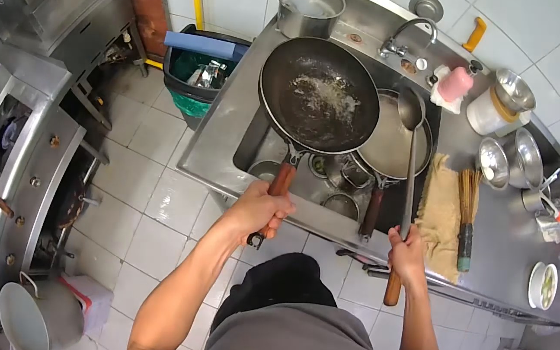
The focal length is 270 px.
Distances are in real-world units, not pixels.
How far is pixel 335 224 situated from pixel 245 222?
0.293 metres

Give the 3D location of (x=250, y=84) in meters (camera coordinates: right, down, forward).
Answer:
(-0.075, -0.230, 0.644)

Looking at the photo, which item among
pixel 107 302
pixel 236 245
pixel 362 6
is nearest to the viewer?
pixel 236 245

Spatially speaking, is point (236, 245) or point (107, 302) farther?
point (107, 302)

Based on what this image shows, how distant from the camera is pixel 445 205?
0.643 m

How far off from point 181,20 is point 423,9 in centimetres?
104.7

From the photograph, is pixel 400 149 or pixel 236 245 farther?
pixel 400 149

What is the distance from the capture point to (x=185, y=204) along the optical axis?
1.373 m

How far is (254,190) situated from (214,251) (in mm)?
108

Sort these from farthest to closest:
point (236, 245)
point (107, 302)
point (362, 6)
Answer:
point (107, 302)
point (362, 6)
point (236, 245)

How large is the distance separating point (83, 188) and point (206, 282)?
1.258 metres

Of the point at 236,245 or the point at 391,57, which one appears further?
the point at 391,57

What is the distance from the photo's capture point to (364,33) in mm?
767

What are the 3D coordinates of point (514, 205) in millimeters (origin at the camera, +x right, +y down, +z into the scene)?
(909, 109, 729)

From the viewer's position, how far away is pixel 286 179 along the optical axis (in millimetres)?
421

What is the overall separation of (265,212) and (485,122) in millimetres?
800

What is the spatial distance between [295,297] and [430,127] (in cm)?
63.1

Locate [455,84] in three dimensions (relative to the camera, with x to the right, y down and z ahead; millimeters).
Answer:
(563, -300, 686)

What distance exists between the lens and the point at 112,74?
1.488 m

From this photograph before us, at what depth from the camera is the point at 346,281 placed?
1.396 m

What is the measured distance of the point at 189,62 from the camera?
3.780ft

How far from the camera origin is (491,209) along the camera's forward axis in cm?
75.8

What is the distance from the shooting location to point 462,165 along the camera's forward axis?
690 mm
